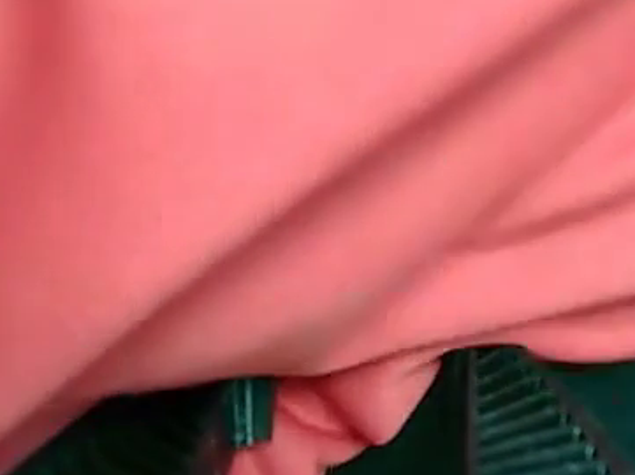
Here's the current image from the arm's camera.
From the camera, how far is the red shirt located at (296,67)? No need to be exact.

About 0.09 m.

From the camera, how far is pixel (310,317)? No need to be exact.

About 0.10 m.

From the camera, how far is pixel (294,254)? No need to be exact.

About 0.10 m.

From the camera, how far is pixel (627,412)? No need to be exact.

About 0.12 m.

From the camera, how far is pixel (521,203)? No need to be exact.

About 0.10 m.

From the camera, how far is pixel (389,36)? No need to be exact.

About 0.09 m.

